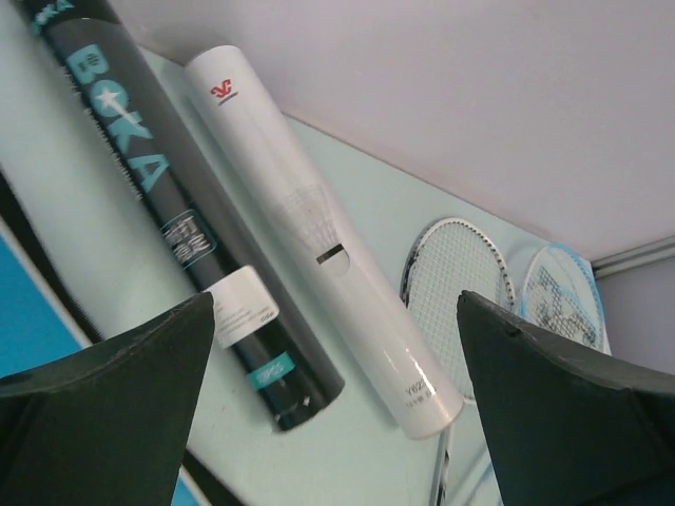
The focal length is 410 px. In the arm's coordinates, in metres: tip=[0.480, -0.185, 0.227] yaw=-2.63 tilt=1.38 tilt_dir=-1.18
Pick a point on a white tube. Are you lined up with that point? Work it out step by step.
White tube: pixel (383, 336)
Spot straight below the gripper: (186, 385)
Error right in the image ≈ 0.152 m
Error up in the image ≈ 0.048 m
Image right, in the arm's axes = (cos(yaw), sin(yaw)) = (cos(-2.63), sin(-2.63)) = (-0.872, -0.490)
Image up, in the arm's axes = (-sin(yaw), cos(yaw)) = (0.490, -0.872)
Move = error right × image right + error up × image up = 0.152 × (-0.872, -0.490) + 0.048 × (0.490, -0.872) = (-0.109, -0.116) m
New position = tip + move = (0.480, -0.185) + (-0.109, -0.116) = (0.371, -0.301) m
Length of the move = √((-0.109)² + (-0.116)²) = 0.159 m
Lined up (within 0.02 m)? 0.159 ≥ 0.02, so no
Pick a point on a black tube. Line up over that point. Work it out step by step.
Black tube: pixel (162, 163)
Spot straight below the gripper: (186, 385)
Error right in the image ≈ -0.055 m
Error up in the image ≈ 0.142 m
Image right, in the arm's axes = (cos(yaw), sin(yaw)) = (cos(-2.63), sin(-2.63)) = (-0.872, -0.490)
Image up, in the arm's axes = (-sin(yaw), cos(yaw)) = (0.490, -0.872)
Move = error right × image right + error up × image up = -0.055 × (-0.872, -0.490) + 0.142 × (0.490, -0.872) = (0.118, -0.097) m
New position = tip + move = (0.480, -0.185) + (0.118, -0.097) = (0.598, -0.282) m
Length of the move = √(0.118² + (-0.097)²) = 0.153 m
Lined up before the move (within 0.02 m)? 0.153 ≥ 0.02, so no
